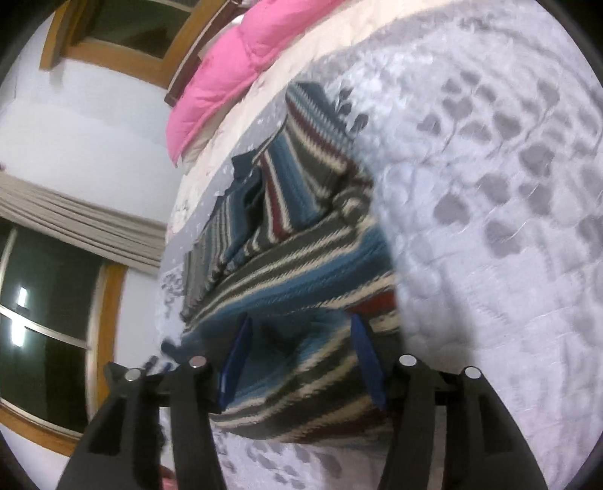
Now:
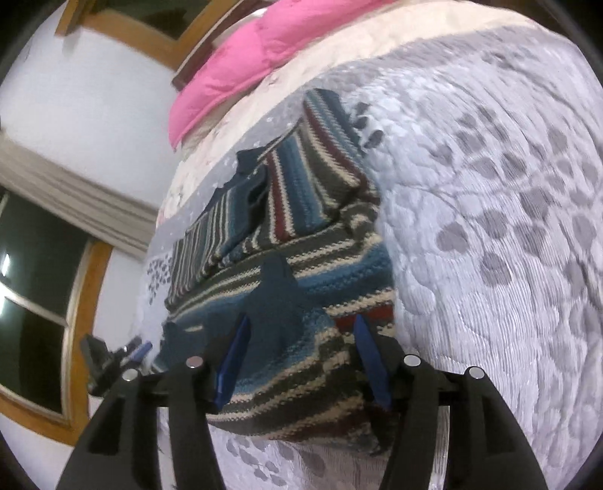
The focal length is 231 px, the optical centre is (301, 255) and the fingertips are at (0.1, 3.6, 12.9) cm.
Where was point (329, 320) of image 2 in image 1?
[332, 314]
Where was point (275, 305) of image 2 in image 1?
[277, 305]
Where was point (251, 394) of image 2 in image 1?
[264, 397]
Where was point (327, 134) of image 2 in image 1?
[311, 125]
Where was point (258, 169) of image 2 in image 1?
[253, 171]
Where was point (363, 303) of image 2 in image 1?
[363, 293]
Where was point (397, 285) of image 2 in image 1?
[397, 269]
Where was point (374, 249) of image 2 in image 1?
[369, 234]
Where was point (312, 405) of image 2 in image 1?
[321, 404]
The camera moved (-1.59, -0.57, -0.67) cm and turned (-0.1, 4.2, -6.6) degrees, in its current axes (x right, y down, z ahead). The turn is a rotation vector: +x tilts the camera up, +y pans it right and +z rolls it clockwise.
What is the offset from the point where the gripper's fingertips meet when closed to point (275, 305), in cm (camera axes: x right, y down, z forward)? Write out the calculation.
Same point in image 1: (277, 305)
Lens distortion: small
With the camera's turn undone = (277, 305) rotated by (0.1, -4.2, 6.6) degrees = (254, 301)
Shift in x = 254 - 275 = -21 px
Pixels from centre = 254 - 301 = -47 px
Depth = (focal length × move right - pixels from centre × move ahead) / shift = (231 × (-1.59) - (-47) × (-0.67)) / (-21) = (-367.29 - 31.49) / (-21) = -398.78 / (-21) = 19.0 cm
Right of the camera = (x - centre x) × depth / focal length = (275 - 301) × 19.0 / 231 = -2.1 cm
Down from the camera = (y - centre y) × depth / focal length = (305 - 255) × 19.0 / 231 = 4.1 cm
Offset = (right, down, depth) - fingertips = (-2.1, 4.1, 19.0) - (0.1, 3.6, 12.9) = (-2.2, 0.5, 6.1) cm
Is that point where the fingertips would close? no
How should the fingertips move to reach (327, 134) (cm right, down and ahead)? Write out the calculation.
Same point in image 1: (311, 125)
Lens distortion: large, but it has little effect on this depth
With the camera's turn undone = (311, 125) rotated by (0.1, -4.2, 6.6) degrees = (309, 126)
Shift in x = 309 - 327 = -18 px
Pixels from centre = 309 - 301 = 8 px
Depth = (focal length × move right - pixels from centre × move ahead) / shift = (231 × (-1.59) - 8 × (-0.67)) / (-18) = (-367.29 - (-5.36)) / (-18) = -361.93 / (-18) = 20.1 cm
Right of the camera ≈ 2.5 cm
Down from the camera ≈ -11.8 cm
Offset = (right, down, depth) - fingertips = (2.5, -11.8, 20.1) - (0.1, 3.6, 12.9) = (2.4, -15.4, 7.2) cm
Is that point where the fingertips would close? no
